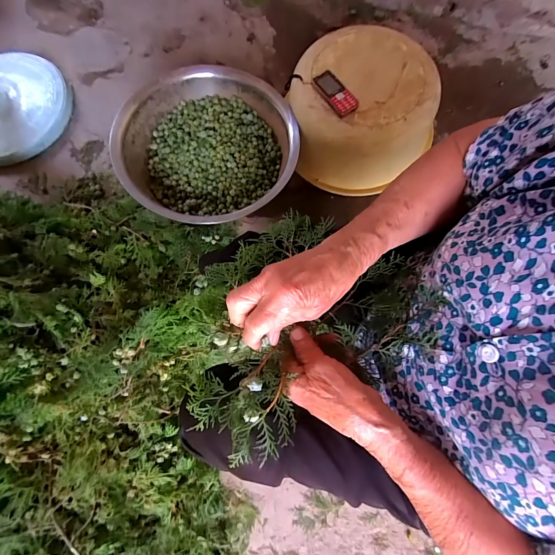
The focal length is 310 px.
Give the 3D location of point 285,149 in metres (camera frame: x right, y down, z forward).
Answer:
(0.022, -0.347, 0.831)

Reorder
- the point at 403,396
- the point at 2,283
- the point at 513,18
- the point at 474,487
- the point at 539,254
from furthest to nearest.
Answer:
the point at 513,18, the point at 2,283, the point at 403,396, the point at 474,487, the point at 539,254

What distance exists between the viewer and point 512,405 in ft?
0.691

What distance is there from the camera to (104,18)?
1083 millimetres

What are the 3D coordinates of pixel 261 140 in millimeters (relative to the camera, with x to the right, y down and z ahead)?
(-46, -387, 863)

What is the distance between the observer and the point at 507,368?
220mm

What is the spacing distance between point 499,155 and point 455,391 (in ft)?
0.679

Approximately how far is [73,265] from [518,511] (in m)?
0.805

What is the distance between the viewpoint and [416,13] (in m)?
0.949

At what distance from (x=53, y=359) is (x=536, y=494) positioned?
70.1 cm

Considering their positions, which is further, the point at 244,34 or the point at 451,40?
the point at 244,34

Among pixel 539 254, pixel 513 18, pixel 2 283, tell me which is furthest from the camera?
pixel 513 18

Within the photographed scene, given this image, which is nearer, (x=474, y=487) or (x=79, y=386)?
(x=474, y=487)

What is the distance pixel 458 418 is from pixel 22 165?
124.1 cm

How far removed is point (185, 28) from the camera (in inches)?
43.13

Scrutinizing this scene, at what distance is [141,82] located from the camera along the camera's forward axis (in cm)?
103.0

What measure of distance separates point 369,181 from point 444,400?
68.6 centimetres

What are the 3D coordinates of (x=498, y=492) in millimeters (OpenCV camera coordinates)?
(156, 152, 217)

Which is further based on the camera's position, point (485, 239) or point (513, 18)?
point (513, 18)

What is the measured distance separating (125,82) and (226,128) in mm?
487

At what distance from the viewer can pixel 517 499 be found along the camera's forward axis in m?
0.206

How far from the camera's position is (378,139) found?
733mm

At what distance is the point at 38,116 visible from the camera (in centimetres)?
93.3
